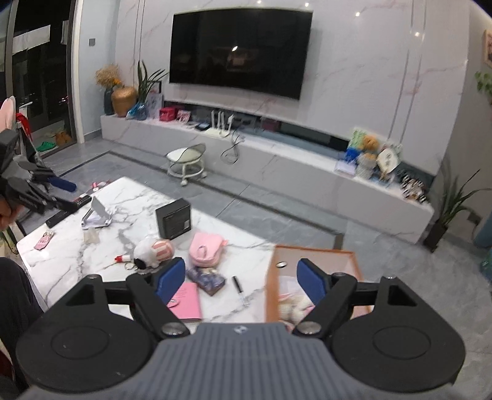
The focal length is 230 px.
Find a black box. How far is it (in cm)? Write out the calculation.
Location: (175, 215)
Opposite edges: (158, 227), (190, 212)
Span in pixels = √((190 − 158)² + (227 − 212)²) = 35 px
Physical span ≈ 10.5 cm
Distance from the camera = focal length × physical span ÷ span in pixels = 230 × 10.5 ÷ 35 = 69.0 cm
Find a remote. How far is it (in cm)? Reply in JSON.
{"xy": [55, 220], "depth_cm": 64.3}
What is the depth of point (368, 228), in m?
1.49
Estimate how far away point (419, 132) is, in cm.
122.2
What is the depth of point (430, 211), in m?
1.22
